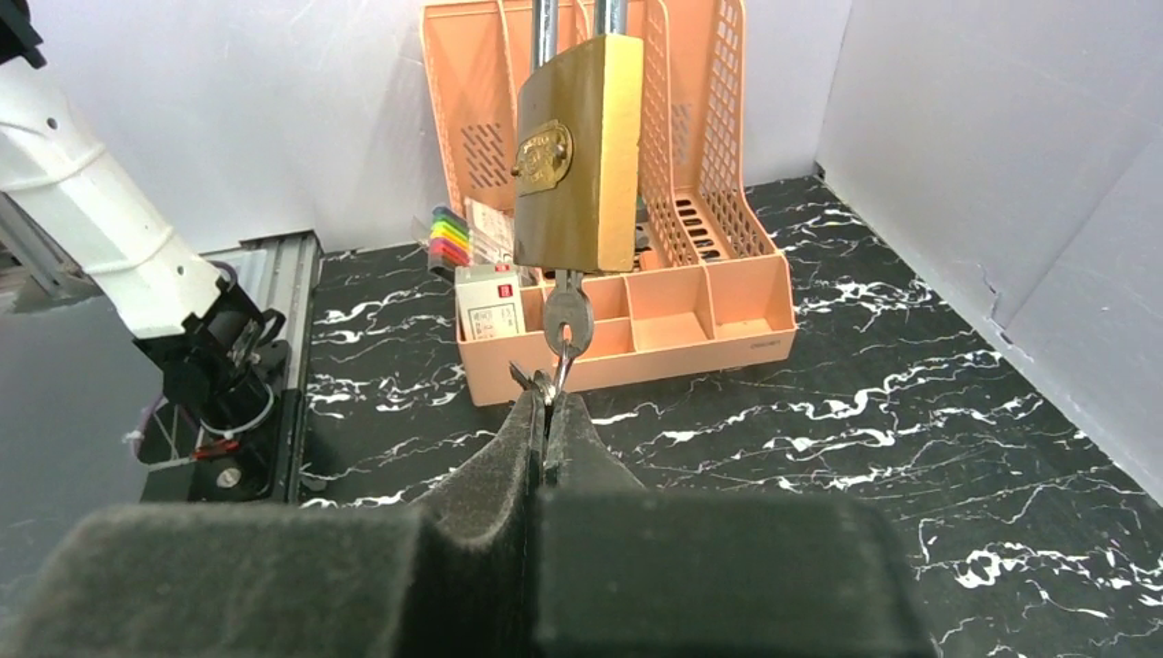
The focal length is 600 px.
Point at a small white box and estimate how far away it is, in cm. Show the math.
Location: (490, 309)
Opposite edges: (484, 265), (493, 337)
Size in pixels = √((493 - 484)² + (337 - 265)²) = 73 px
Physical size ≈ 6.5 cm
Depth = focal length · physical size / size in pixels = 600 · 6.5 / 73 = 53.4 cm
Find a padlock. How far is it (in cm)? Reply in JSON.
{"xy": [579, 108], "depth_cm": 11.4}
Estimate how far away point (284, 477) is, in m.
0.53
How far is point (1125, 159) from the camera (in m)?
0.49
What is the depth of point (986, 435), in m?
0.54
